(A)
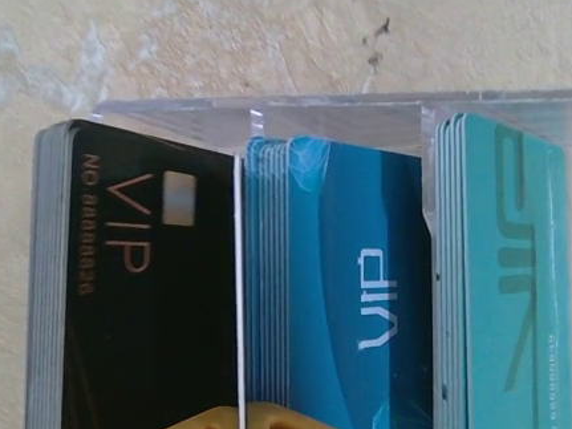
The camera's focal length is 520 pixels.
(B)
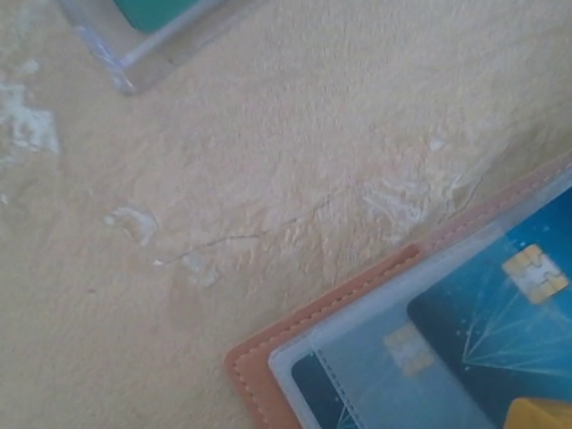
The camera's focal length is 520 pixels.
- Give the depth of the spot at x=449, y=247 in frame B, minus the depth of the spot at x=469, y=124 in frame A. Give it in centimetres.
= 2.6
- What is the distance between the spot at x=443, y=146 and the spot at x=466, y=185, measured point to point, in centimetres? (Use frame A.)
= 0.8
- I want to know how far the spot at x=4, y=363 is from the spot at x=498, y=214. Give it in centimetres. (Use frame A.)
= 16.7
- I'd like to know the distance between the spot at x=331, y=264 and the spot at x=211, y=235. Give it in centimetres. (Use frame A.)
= 2.6
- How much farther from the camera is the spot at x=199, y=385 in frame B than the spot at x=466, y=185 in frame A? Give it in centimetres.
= 3.2
